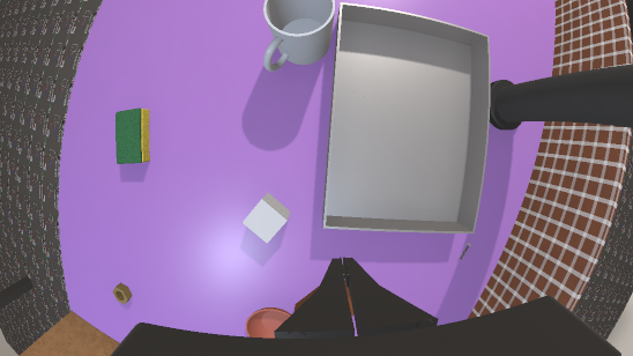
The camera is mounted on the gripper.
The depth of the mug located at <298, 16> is 13.4 inches.
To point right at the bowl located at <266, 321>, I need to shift 4.3 inches to the left and 10.5 inches down.
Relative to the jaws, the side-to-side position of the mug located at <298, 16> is 1.6 inches to the left.
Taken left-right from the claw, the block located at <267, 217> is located 3.2 inches to the left.
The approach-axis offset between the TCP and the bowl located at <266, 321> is 10.8 inches.
